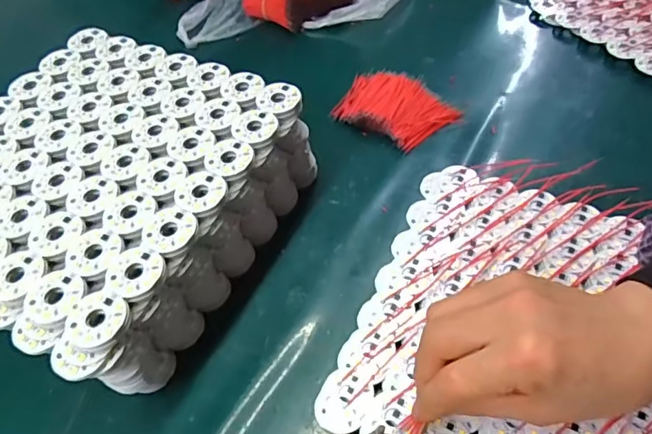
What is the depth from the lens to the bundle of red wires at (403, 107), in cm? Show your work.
Opposite edges: (355, 79), (453, 124)
Physical size across the view ~ 9.8 cm
Size in the image = sqrt((453 - 355)**2 + (124 - 79)**2) = 108 px
Focal length ~ 520 px
Distance from the camera = focal length * physical size / size in the image = 520 * 9.8 / 108 = 47.2 cm
